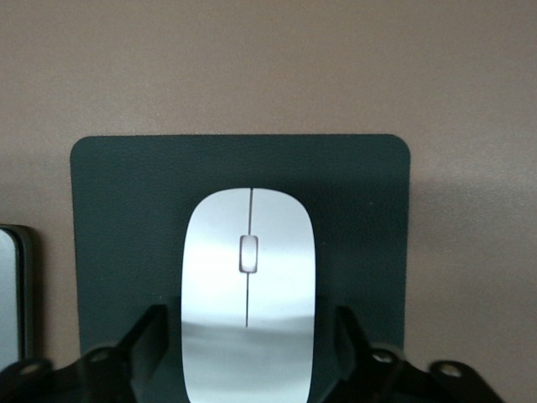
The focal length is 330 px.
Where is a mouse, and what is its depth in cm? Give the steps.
Location: (248, 273)
Endpoints: (181, 295), (315, 295)
Size in pixels = 315 - 181 = 134 px
Actual size ≈ 5.8 cm
Depth = focal length · actual size / size in pixels = 330 · 5.8 / 134 = 14.3 cm
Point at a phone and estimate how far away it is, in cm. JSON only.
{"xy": [15, 243], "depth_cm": 14.8}
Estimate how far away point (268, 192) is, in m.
0.142
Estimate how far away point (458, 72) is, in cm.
15.1
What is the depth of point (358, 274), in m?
0.158
